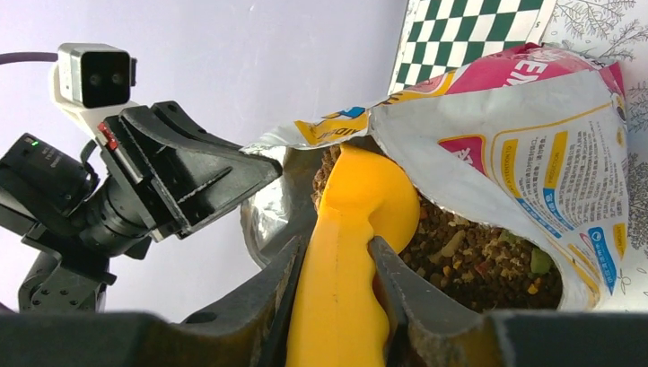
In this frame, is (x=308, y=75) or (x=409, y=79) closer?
(x=409, y=79)

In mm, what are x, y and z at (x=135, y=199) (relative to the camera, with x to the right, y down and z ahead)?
(-135, 12, 283)

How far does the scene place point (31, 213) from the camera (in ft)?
1.011

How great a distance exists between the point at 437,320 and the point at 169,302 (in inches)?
32.01

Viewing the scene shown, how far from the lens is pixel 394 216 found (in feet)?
0.575

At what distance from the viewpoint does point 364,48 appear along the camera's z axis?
821 mm

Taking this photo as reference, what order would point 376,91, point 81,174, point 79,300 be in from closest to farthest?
point 81,174
point 79,300
point 376,91

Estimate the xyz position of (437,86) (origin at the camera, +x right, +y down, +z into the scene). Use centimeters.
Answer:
(9.5, -8.1, 32.2)

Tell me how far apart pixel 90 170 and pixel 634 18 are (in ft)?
1.638

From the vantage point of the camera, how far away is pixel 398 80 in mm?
734

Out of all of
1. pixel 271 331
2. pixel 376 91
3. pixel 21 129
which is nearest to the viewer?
pixel 271 331

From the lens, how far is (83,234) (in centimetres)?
33.7

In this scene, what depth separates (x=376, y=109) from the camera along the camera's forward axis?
0.685 ft

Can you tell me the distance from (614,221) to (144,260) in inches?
29.35

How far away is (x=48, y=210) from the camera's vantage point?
1.029ft

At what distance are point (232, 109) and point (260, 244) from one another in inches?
20.64

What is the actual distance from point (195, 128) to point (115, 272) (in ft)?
1.847

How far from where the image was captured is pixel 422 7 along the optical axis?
2.270 feet

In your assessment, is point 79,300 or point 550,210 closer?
point 550,210

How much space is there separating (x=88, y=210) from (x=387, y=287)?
0.313 m

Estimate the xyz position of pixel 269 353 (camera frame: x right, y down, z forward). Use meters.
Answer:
(-0.010, 0.032, 0.073)

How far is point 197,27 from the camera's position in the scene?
2.343 feet

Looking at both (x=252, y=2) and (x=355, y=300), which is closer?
(x=355, y=300)
